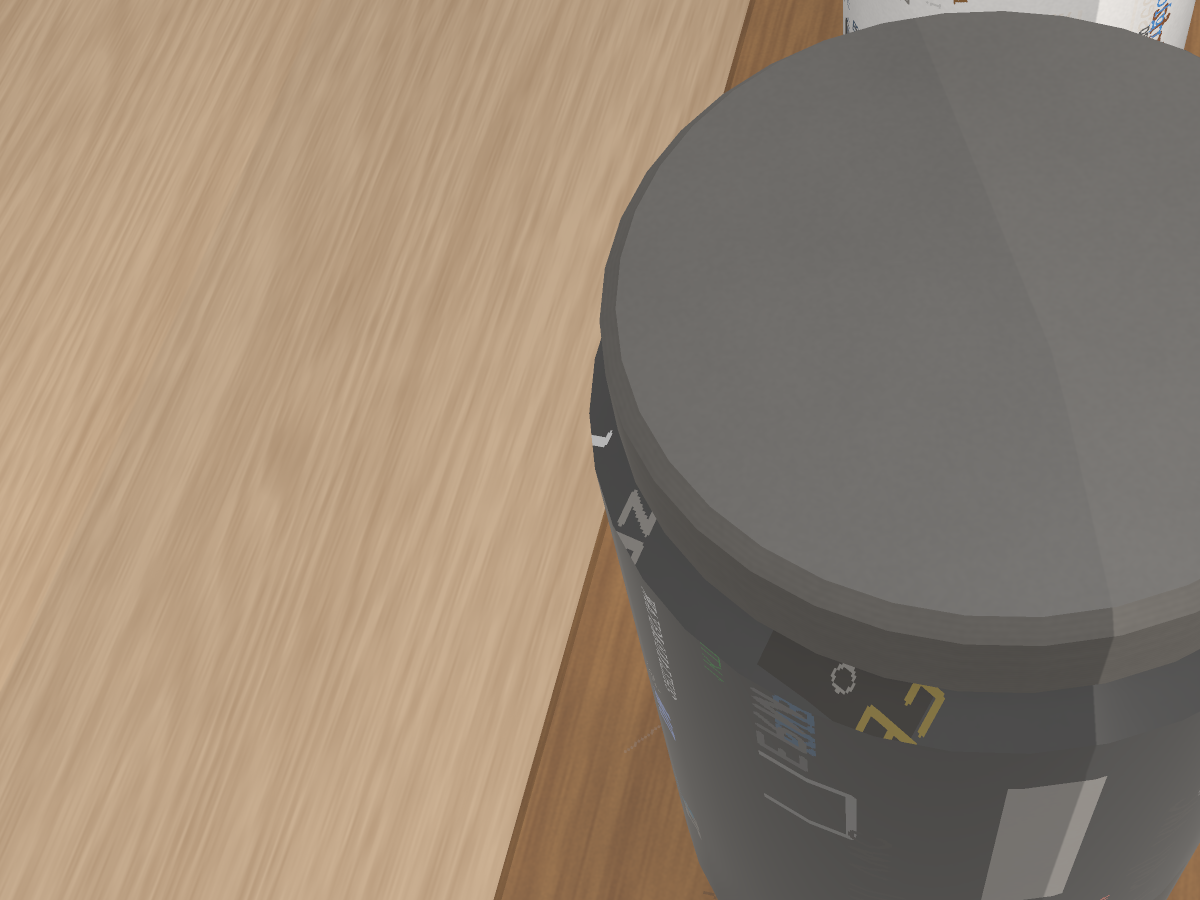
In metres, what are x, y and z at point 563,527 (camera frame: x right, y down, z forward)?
(-0.028, 0.059, 1.227)

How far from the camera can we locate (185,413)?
133.0 centimetres

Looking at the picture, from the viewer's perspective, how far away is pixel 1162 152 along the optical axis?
174 mm

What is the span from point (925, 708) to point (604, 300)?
55mm

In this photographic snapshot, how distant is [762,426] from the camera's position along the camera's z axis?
16.3 cm

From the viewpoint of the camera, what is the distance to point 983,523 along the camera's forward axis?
0.504 feet

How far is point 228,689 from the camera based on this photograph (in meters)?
1.192

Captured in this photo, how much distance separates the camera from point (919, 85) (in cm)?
18.4

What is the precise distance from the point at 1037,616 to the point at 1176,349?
1.31 inches

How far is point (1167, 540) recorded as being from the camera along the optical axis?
150mm

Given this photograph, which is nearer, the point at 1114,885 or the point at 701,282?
the point at 701,282

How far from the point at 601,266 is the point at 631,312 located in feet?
3.904

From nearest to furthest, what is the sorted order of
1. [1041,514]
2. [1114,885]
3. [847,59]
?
[1041,514] → [847,59] → [1114,885]

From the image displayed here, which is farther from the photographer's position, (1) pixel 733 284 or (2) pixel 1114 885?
(2) pixel 1114 885

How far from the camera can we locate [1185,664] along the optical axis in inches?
6.33

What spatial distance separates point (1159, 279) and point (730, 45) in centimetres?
135.1

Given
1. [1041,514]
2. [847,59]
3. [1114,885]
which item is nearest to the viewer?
[1041,514]

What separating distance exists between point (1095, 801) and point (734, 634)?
0.045 metres

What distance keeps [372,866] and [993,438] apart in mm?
1009

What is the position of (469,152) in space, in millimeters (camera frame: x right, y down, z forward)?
(-117, -266, 1441)

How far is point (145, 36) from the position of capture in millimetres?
1578

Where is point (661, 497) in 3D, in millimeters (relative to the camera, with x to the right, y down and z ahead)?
(6, 5, 165)
